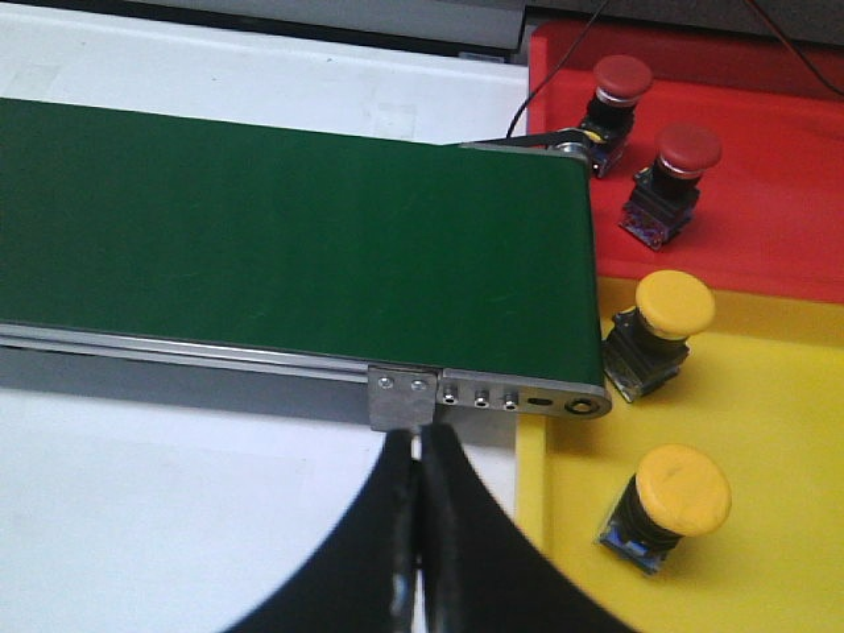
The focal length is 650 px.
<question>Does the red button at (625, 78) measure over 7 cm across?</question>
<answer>no</answer>
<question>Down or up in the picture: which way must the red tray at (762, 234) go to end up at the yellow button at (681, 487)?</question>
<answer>down</answer>
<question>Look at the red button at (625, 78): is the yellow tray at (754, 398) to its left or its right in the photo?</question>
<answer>right</answer>
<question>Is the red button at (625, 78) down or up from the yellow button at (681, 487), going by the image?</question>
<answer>up</answer>
